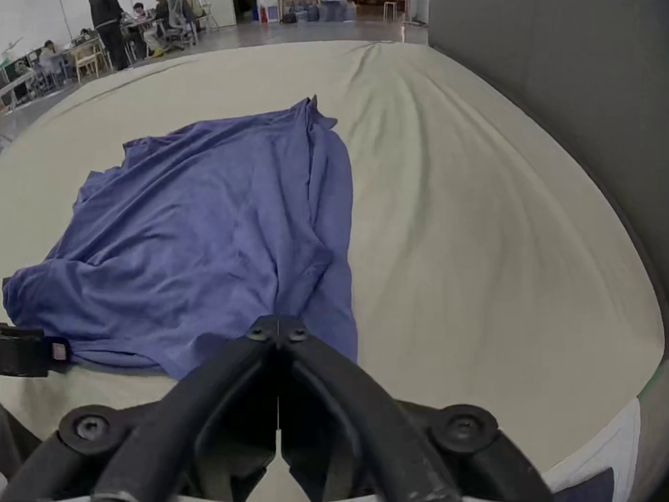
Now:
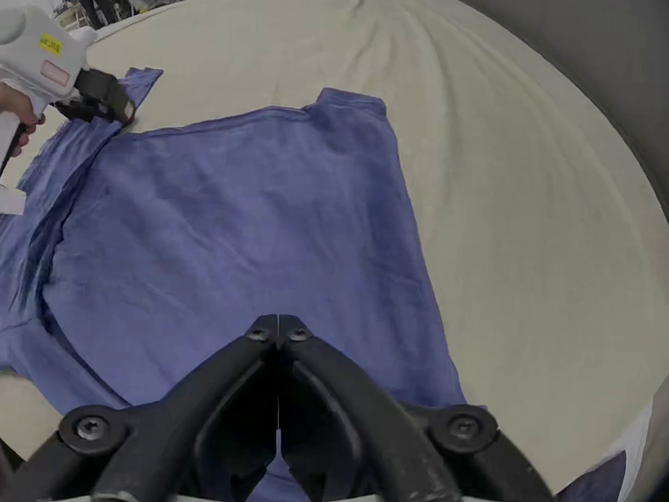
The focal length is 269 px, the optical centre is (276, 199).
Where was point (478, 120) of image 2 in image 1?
[447, 191]
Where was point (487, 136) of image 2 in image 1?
[453, 205]
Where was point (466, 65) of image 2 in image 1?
[446, 136]
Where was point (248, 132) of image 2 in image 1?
[258, 203]
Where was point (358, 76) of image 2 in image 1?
[350, 151]
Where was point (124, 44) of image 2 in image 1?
[145, 96]
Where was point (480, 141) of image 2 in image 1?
[445, 210]
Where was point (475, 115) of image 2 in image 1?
[445, 186]
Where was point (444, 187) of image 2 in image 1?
[407, 251]
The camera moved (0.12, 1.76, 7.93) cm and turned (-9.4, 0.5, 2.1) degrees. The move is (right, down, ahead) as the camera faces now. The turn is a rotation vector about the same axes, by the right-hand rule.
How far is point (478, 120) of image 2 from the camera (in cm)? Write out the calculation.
In image 1: (447, 191)
Lens distortion: too large to triangulate
Depth ≈ 25.2 cm
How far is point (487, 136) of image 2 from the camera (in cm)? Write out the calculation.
In image 1: (453, 205)
Lens distortion: too large to triangulate
Depth ≈ 23.5 cm
